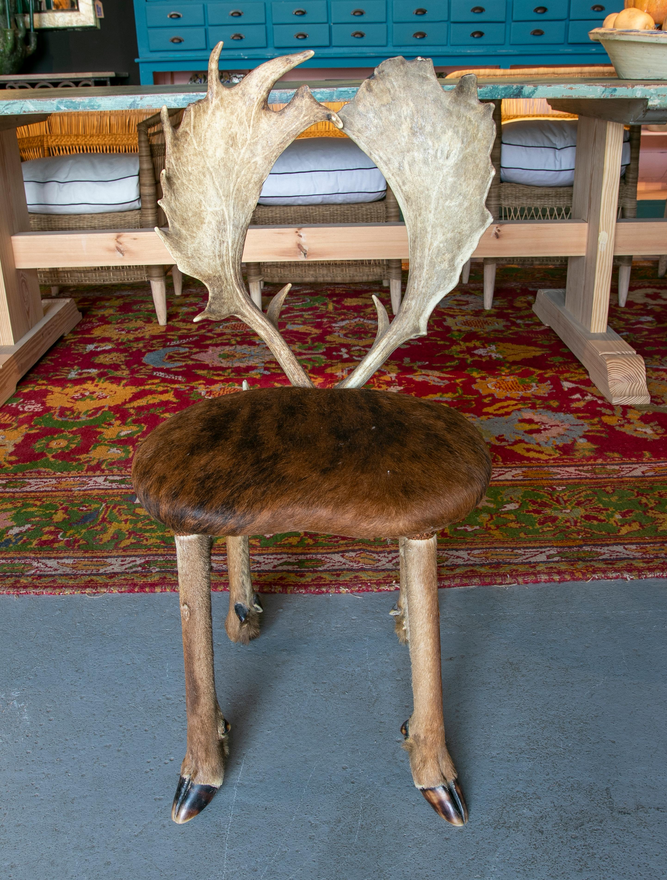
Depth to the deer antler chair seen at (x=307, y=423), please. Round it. 146 cm
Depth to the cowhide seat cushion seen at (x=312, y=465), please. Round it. 137 cm
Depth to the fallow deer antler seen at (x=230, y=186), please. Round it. 156 cm
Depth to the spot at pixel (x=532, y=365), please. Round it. 285 cm
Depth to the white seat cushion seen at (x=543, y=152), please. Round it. 322 cm
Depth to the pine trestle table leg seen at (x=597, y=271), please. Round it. 276 cm
